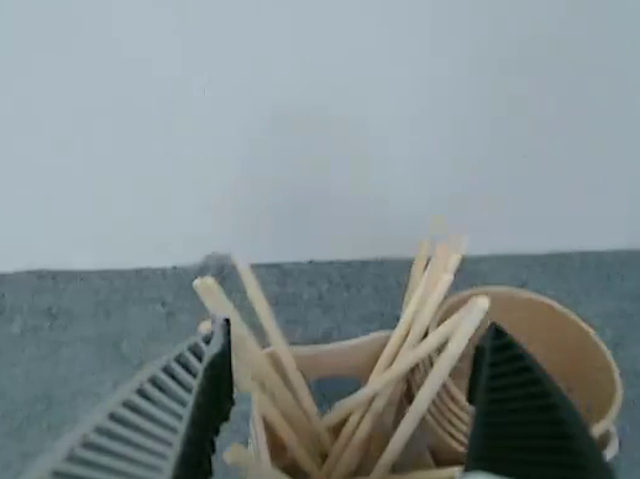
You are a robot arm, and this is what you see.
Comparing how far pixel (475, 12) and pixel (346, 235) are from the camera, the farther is pixel (346, 235).
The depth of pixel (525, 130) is 17 inches.
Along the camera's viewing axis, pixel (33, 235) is 18 inches out.
